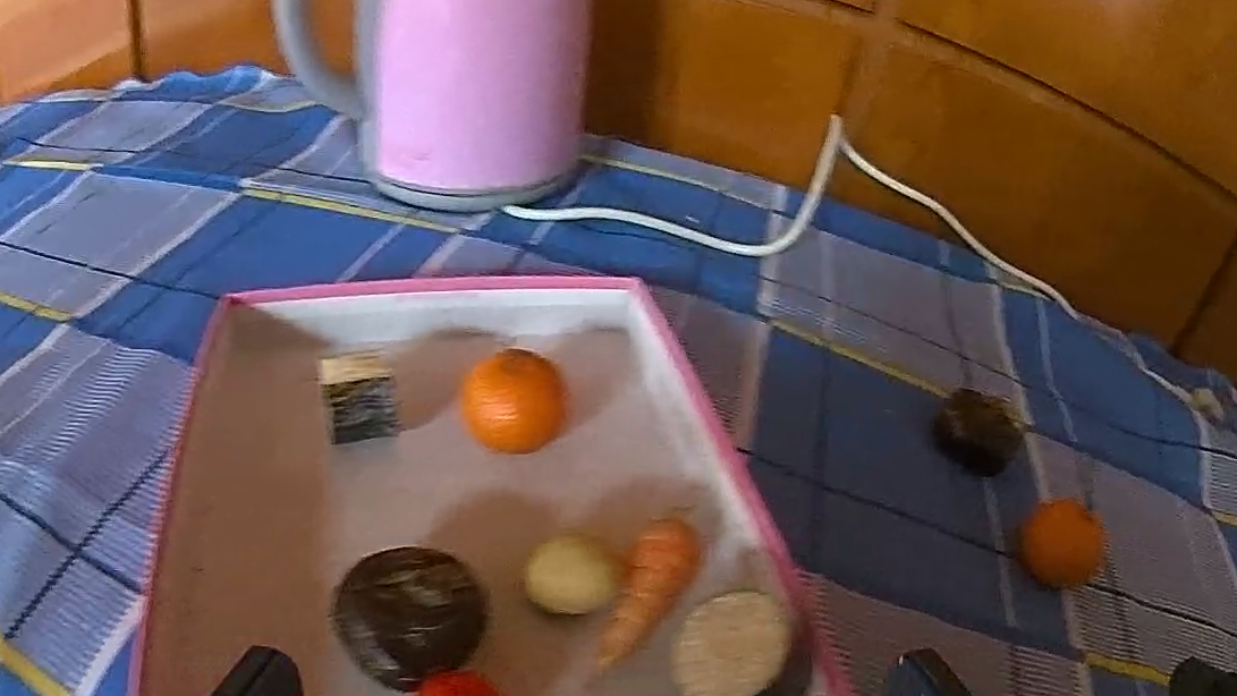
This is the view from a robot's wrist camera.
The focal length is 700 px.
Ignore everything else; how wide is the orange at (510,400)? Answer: 1.5 inches
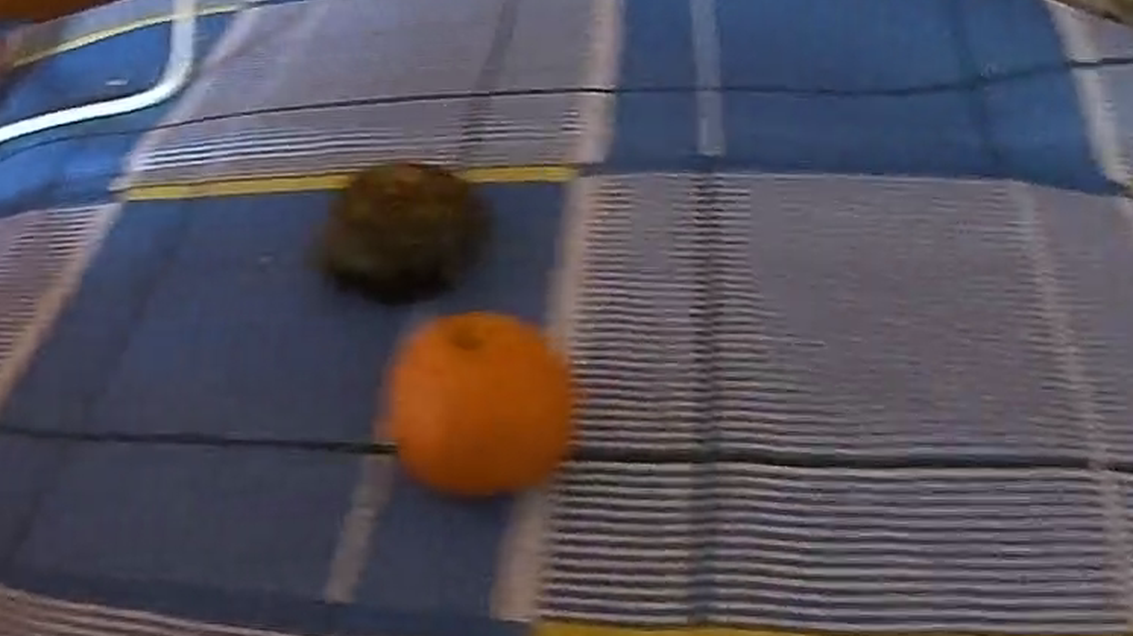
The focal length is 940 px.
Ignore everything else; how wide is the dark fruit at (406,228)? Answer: 1.7 inches
